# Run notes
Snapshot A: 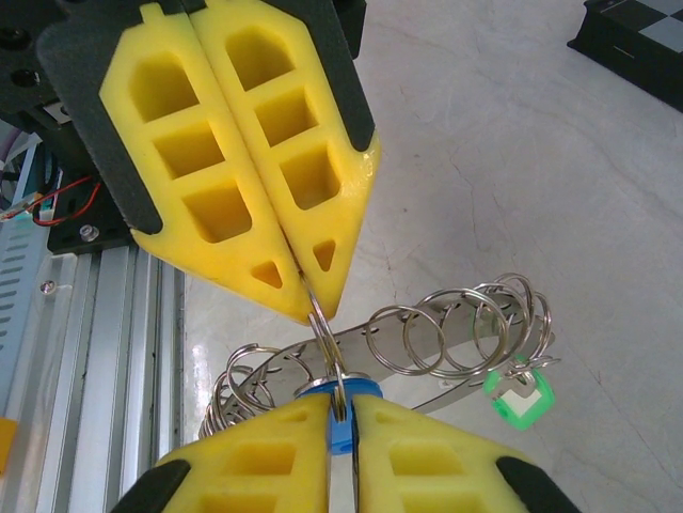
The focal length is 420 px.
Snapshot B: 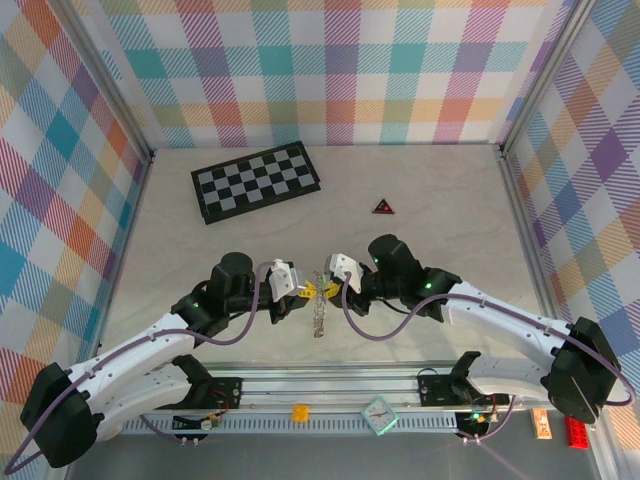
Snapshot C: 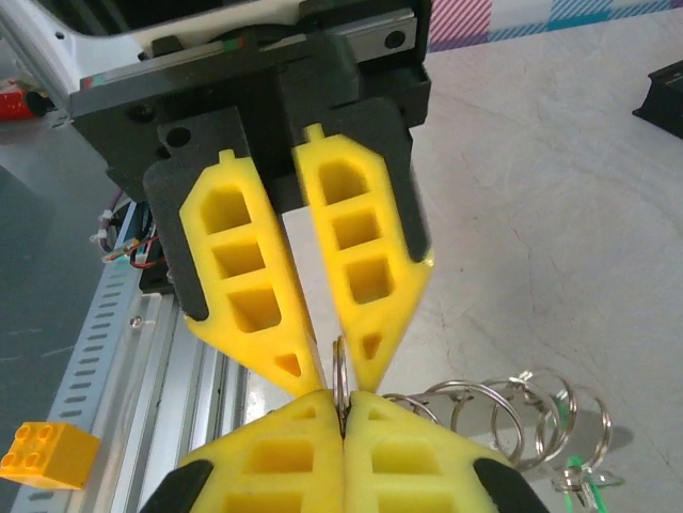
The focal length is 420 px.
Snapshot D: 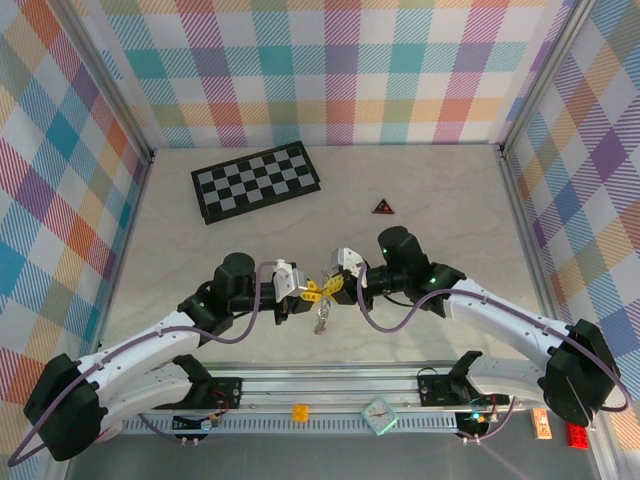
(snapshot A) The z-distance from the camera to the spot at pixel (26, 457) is 25.2 cm.
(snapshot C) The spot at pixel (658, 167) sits 38.0 cm from the camera.
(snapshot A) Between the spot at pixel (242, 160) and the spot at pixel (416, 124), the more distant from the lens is the spot at pixel (416, 124).
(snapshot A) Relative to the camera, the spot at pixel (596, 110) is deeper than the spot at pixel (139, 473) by 13.1 cm.
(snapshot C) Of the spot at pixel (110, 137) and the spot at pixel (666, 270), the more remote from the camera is the spot at pixel (666, 270).
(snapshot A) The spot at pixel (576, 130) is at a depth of 36.3 cm.
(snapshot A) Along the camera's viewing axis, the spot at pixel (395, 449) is 6.9 cm out.
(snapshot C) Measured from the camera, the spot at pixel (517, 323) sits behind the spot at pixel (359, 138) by 20.4 cm.
